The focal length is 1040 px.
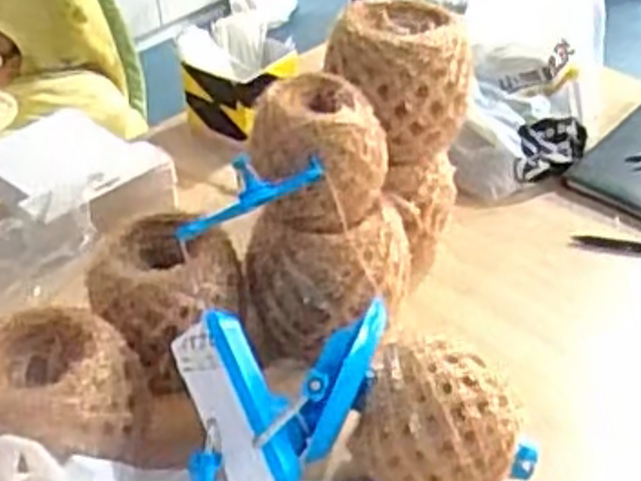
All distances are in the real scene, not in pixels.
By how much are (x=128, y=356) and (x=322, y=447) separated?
17.7cm

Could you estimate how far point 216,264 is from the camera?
3.206 ft

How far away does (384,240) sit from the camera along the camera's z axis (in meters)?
0.967

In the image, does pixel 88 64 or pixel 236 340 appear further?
pixel 88 64

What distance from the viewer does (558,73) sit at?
129.8 centimetres

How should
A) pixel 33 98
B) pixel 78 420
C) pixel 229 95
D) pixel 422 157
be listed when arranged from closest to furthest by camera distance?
1. pixel 78 420
2. pixel 422 157
3. pixel 229 95
4. pixel 33 98

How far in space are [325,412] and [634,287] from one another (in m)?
0.418

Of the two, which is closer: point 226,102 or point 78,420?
point 78,420

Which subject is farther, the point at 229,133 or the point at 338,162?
the point at 229,133

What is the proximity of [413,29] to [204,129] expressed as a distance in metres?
0.414

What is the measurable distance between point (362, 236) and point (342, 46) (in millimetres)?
193

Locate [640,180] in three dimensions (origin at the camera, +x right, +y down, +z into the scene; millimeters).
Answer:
(374, -70, 1202)

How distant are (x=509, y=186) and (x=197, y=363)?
0.519m

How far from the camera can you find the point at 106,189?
1.171 metres

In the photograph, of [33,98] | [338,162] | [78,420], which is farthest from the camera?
[33,98]

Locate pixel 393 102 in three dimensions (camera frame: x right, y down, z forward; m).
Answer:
(0.070, -0.132, 0.995)

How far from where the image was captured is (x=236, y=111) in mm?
1281

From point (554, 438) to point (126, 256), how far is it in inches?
16.72

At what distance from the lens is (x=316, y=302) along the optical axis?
95.5cm

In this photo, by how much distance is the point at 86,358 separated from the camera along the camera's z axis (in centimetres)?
85.4

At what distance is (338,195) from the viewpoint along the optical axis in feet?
3.036

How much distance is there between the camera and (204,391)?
2.752 ft

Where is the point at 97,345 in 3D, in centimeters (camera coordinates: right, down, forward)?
(-18.0, 8.5, 86.2)
